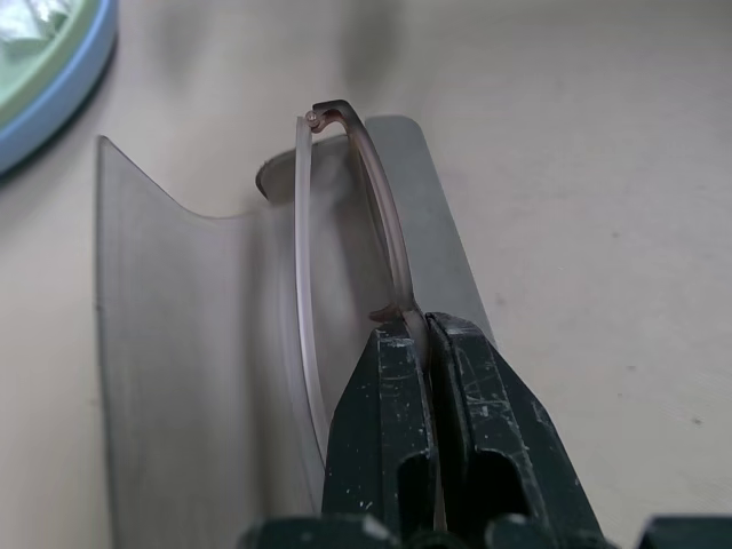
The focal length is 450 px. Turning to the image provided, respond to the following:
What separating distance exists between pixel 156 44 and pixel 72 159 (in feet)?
0.216

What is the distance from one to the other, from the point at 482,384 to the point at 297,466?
6.9cm

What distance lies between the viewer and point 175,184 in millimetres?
179

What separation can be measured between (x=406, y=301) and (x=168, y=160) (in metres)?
0.130

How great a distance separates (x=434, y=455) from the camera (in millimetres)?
62

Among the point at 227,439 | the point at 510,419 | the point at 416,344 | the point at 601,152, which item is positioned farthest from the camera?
the point at 601,152

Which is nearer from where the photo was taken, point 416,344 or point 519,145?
point 416,344

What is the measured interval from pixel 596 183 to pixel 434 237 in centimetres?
6.4

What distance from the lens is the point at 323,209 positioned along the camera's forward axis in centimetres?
14.7

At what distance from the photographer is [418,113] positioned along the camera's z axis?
0.577 ft

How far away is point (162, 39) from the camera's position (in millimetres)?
207

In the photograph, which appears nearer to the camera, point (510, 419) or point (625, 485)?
point (510, 419)

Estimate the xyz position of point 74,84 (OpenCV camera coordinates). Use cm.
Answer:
(-12.2, -8.0, 18.6)

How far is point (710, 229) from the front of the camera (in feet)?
0.497

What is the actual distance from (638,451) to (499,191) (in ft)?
0.305

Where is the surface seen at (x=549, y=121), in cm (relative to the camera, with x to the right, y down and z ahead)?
(6.9, -5.8, 17.0)

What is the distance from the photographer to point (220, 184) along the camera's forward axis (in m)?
0.177

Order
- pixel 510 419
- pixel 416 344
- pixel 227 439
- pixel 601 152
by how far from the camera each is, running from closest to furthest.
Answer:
pixel 510 419 < pixel 416 344 < pixel 227 439 < pixel 601 152

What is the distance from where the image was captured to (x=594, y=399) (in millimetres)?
136

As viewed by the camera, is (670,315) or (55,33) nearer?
(670,315)

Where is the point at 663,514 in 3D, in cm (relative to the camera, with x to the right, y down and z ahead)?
(8.3, 6.7, 12.5)

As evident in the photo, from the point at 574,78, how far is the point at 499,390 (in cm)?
15.4

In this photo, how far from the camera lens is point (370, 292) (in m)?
0.135
